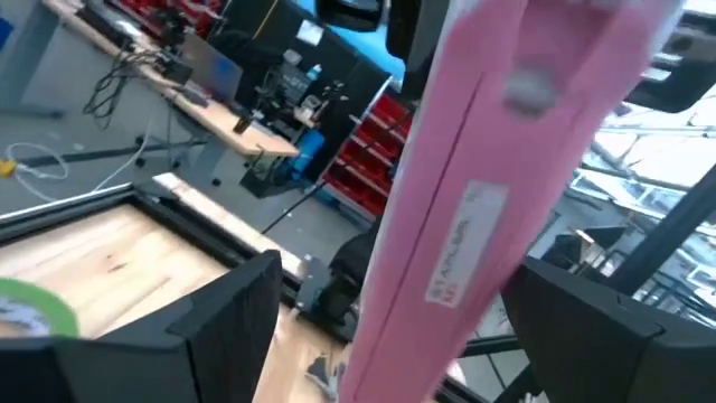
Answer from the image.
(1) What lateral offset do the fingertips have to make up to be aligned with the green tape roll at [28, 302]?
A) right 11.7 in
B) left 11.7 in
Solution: B
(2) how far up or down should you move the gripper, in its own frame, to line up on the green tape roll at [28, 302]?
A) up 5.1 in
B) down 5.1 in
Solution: B
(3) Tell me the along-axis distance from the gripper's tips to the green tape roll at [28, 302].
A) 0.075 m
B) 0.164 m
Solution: B
